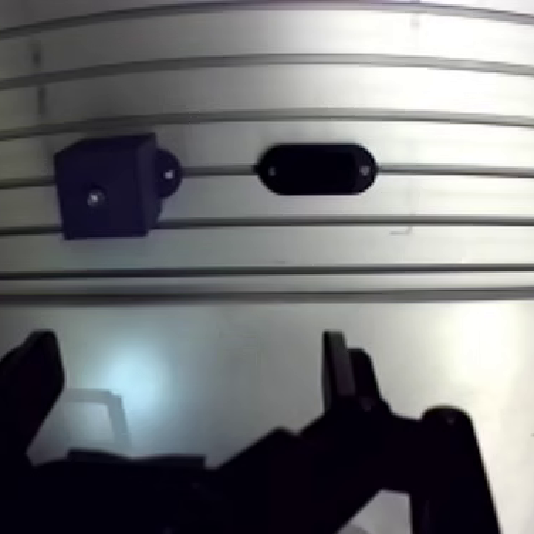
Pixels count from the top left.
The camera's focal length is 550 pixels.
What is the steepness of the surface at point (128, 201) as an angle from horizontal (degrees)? 1°
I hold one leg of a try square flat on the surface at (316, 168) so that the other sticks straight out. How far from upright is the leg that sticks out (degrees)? 9°
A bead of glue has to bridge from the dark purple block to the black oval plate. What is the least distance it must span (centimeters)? 6.8 centimetres
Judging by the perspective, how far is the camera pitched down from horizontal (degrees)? 69°
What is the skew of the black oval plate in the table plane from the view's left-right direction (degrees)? 2°
